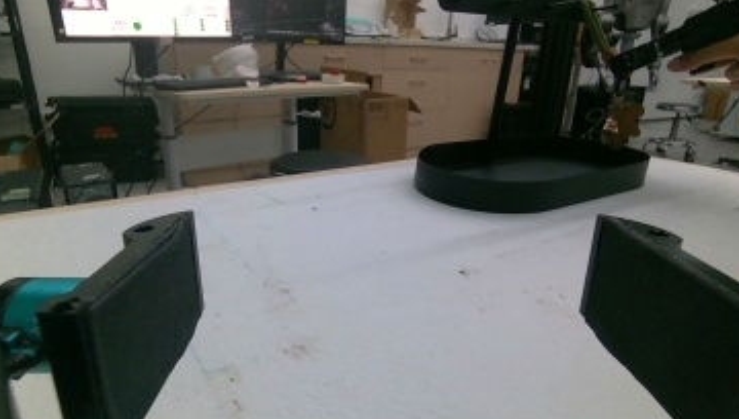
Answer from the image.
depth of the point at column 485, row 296 0.271 metres
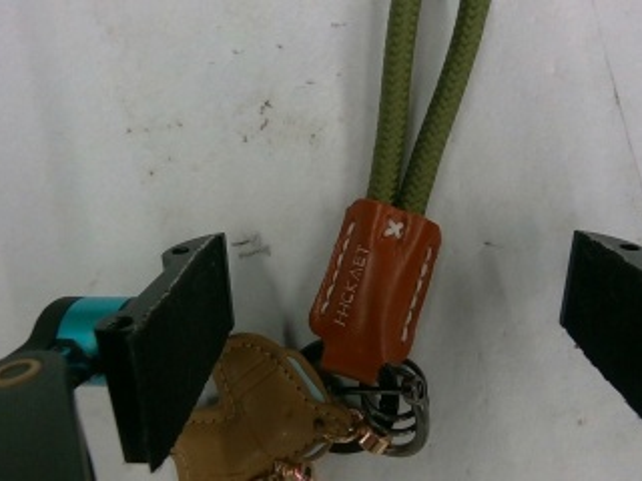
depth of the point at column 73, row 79 0.110 metres
